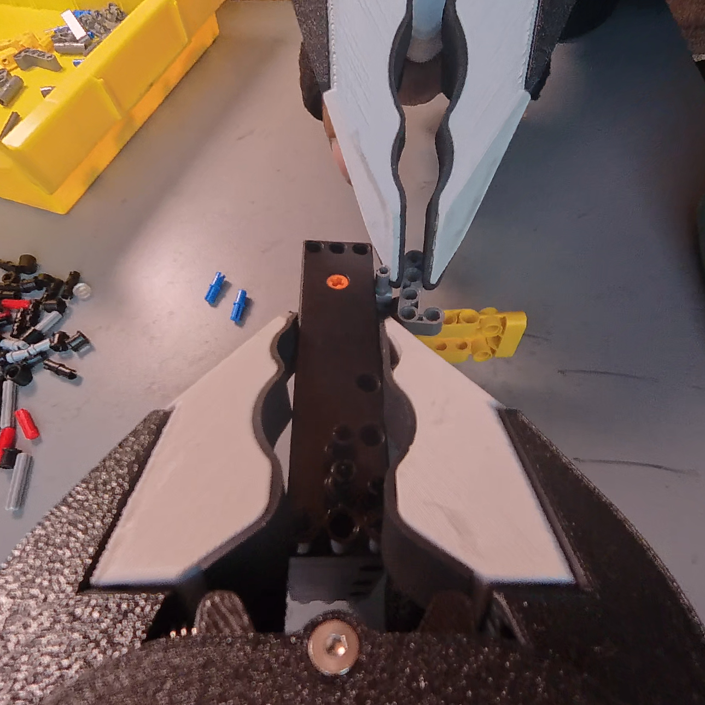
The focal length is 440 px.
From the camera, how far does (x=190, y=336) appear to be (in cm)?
21.1

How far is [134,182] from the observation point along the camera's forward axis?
0.27m

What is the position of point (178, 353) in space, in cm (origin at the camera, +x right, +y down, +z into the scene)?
(-8.3, 0.2, 20.7)

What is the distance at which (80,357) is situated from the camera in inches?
8.25

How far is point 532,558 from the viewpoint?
0.215 ft

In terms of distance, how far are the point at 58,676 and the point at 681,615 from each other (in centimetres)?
8.0

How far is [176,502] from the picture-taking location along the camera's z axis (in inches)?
2.87

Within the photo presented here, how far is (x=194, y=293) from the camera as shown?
223mm

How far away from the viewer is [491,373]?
188 millimetres

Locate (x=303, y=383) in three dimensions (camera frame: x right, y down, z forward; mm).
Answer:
(-14, 9, 119)

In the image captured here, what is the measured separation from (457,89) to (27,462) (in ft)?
0.71

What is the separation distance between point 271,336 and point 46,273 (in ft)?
0.62

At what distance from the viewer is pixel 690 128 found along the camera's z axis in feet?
0.80

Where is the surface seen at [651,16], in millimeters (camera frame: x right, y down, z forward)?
(190, -213, 294)

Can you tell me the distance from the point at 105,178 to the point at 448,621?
0.30 meters

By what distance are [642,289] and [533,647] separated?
0.19 metres

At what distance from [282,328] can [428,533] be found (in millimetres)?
73

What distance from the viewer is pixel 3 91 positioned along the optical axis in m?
0.30
